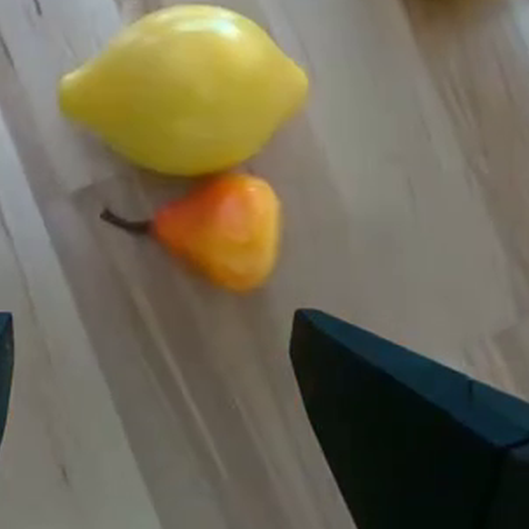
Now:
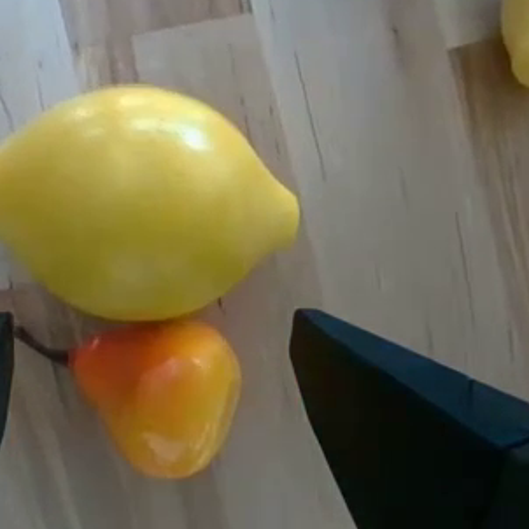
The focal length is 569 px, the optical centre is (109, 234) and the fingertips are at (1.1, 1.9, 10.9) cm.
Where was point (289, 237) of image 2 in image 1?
[304, 99]
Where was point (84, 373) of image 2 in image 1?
[163, 227]
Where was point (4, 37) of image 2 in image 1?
[63, 0]
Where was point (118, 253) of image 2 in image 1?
[183, 126]
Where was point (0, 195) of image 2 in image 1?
[90, 98]
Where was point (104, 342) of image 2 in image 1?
[172, 206]
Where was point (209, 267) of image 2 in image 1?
[252, 125]
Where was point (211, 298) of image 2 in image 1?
[255, 146]
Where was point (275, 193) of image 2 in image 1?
[292, 69]
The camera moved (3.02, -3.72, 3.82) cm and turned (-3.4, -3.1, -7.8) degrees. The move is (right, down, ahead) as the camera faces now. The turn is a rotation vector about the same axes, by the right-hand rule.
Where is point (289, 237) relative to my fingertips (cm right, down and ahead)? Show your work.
In image 1: (304, 99)
Lens distortion: small
Without the rotation = (304, 99) rotated by (3.4, 3.1, 7.8) degrees = (362, 91)
Shift in y = 91 - 237 = -146 px
Pixels from centre = 91 - 234 = -143 px
Depth = (focal length × move down - pixels from centre × move ahead) / shift = (569 × (-3.72) - (-143) × 3.82) / (-146) = (-2116.68 - (-546.26)) / (-146) = -1570.42 / (-146) = 10.8 cm
Right of the camera = (x - centre x) × depth / focal length = (289 - 109) × 10.8 / 569 = 3.4 cm
Down from the camera = (y - centre y) × depth / focal length = (237 - 234) × 10.8 / 569 = 0.1 cm
Offset = (right, down, depth) - fingertips = (3.4, 0.1, 10.8) - (1.1, 1.9, 10.9) = (2.3, -1.8, -0.1) cm
Between the fingers? maybe
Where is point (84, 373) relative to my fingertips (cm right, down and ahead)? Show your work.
In image 1: (163, 227)
Lens distortion: small
Without the rotation = (163, 227) rotated by (3.4, 3.1, 7.8) degrees = (197, 203)
Shift in y = 203 - 373 = -170 px
Pixels from centre = 203 - 234 = -31 px
Depth = (focal length × move down - pixels from centre × move ahead) / shift = (569 × (-3.72) - (-31) × 3.82) / (-170) = (-2116.68 - (-118.42)) / (-170) = -1998.26 / (-170) = 11.8 cm
Right of the camera = (x - centre x) × depth / focal length = (84 - 109) × 11.8 / 569 = -0.5 cm
Down from the camera = (y - centre y) × depth / focal length = (373 - 234) × 11.8 / 569 = 2.9 cm
Offset = (right, down, depth) - fingertips = (-0.5, 2.9, 11.8) - (1.1, 1.9, 10.9) = (-1.6, 1.0, 0.9) cm
Between the fingers? maybe
